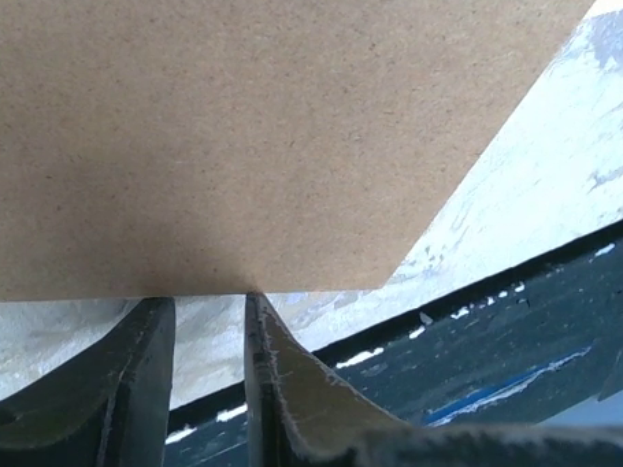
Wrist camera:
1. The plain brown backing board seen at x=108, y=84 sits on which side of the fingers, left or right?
left
